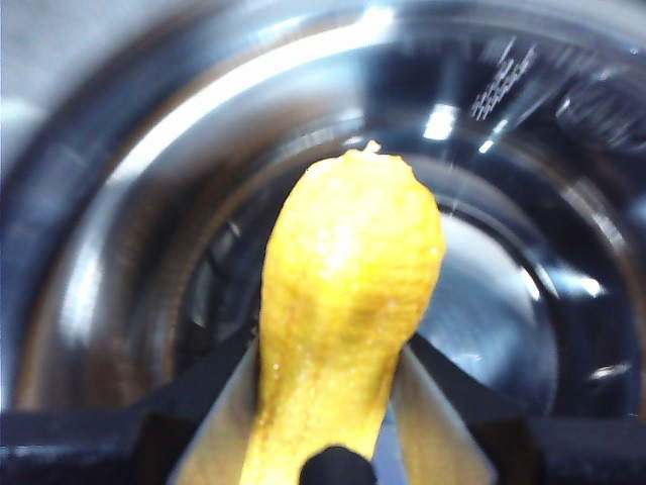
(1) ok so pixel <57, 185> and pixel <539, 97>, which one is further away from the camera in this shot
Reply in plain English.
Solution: Pixel <539, 97> is deeper.
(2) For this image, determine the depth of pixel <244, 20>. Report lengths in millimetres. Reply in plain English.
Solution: Maybe 141 millimeters.
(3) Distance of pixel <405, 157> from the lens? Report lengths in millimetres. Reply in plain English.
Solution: That's 197 millimeters.
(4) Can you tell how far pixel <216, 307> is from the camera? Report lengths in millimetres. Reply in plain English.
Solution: Close to 190 millimeters.
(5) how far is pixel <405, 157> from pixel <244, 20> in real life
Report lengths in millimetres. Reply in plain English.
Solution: Roughly 87 millimeters in a straight line.
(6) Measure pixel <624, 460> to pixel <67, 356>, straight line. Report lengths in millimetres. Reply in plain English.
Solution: Best guess: 139 millimeters.
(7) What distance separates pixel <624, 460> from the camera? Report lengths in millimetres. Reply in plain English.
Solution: Roughly 54 millimeters from the viewpoint.
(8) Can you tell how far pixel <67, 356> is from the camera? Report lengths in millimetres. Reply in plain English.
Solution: Pixel <67, 356> sits about 135 millimeters away.
